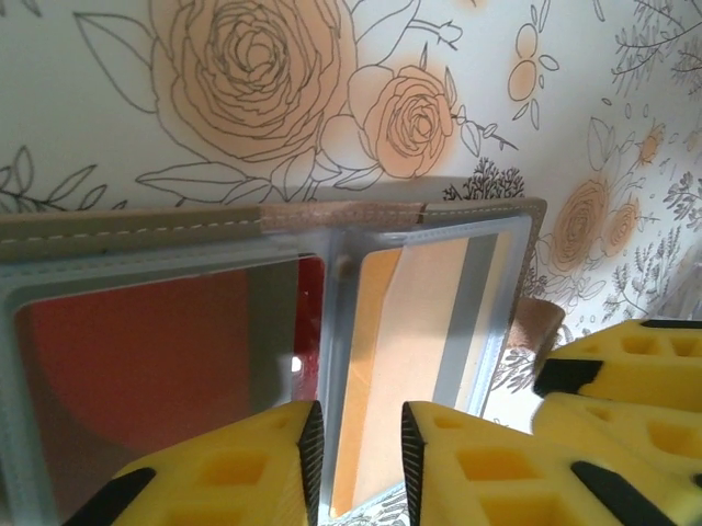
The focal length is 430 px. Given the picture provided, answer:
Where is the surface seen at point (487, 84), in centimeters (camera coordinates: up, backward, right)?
(4.8, -11.5, 3.6)

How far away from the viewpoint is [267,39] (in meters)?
0.078

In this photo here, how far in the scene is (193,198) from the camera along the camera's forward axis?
0.081 meters

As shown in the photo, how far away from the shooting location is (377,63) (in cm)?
9.3

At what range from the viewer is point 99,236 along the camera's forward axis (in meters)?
0.072

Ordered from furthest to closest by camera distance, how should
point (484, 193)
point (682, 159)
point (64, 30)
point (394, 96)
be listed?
point (682, 159) > point (484, 193) > point (394, 96) > point (64, 30)

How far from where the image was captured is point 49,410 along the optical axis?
0.069m

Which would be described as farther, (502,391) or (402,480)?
(502,391)

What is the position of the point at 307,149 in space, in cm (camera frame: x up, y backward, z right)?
(2.4, -9.1, -1.0)

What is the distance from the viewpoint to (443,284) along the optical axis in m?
0.116

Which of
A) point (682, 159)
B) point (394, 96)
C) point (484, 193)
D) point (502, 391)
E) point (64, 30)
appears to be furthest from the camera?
point (682, 159)

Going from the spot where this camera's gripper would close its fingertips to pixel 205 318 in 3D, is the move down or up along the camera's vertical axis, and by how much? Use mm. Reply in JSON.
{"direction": "up", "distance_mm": 24}

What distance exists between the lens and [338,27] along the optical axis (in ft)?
0.279

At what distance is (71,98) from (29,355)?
0.040m

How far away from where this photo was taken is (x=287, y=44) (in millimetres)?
80

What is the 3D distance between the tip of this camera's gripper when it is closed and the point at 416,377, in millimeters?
34

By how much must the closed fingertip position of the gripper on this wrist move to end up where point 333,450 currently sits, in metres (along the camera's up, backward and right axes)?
(-0.016, -0.021, -0.007)

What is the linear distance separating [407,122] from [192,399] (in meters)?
0.078

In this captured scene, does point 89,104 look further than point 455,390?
No

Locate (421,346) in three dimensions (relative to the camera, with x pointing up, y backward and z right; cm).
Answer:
(-2.3, -12.0, 1.9)

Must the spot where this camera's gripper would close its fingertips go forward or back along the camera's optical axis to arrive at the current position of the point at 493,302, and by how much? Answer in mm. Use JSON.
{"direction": "forward", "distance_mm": 43}

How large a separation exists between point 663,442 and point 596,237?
4.25 inches

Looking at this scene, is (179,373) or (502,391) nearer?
(179,373)

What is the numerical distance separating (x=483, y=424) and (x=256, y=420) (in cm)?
4.2

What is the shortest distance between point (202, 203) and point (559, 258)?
14.7 cm

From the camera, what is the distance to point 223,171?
82mm

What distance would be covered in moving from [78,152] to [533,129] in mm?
123
